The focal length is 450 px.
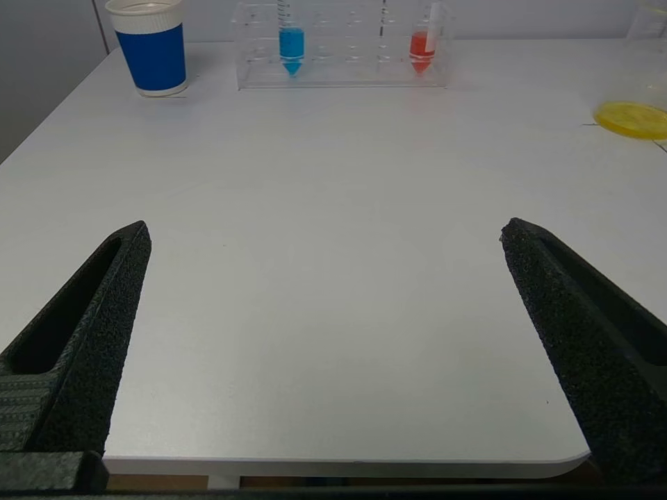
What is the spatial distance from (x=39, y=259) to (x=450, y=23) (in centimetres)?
50.5

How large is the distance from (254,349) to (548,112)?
399 mm

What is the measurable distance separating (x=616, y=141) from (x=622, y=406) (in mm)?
426

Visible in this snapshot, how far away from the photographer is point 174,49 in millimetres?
461

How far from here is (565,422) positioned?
223mm

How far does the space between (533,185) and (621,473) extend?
32.4cm

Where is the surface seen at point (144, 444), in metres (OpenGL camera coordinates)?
(-0.090, -0.092, -0.205)

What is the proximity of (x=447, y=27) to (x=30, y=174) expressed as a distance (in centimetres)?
47.3

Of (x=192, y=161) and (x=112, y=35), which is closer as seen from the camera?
(x=192, y=161)

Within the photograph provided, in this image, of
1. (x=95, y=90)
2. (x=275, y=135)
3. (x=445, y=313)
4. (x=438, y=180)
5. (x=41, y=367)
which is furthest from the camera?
(x=95, y=90)

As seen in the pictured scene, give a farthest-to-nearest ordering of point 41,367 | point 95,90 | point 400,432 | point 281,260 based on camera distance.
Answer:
point 95,90 > point 281,260 > point 400,432 > point 41,367

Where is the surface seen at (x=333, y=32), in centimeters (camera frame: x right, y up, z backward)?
(-0.2, 31.2, -64.2)

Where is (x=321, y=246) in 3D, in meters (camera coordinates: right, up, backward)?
(-0.009, 0.002, -0.310)

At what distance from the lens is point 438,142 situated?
1.383 feet

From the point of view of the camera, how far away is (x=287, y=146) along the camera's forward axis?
41.2 centimetres

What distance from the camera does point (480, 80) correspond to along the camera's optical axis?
53.5 centimetres

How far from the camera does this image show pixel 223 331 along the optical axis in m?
0.25

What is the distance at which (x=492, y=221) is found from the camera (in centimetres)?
33.6

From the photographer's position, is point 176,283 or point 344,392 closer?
point 344,392

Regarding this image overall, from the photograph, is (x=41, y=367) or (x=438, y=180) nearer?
(x=41, y=367)

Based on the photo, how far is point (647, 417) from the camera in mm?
75

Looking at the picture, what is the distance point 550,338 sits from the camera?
0.342ft

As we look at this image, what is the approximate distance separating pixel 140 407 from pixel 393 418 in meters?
0.13
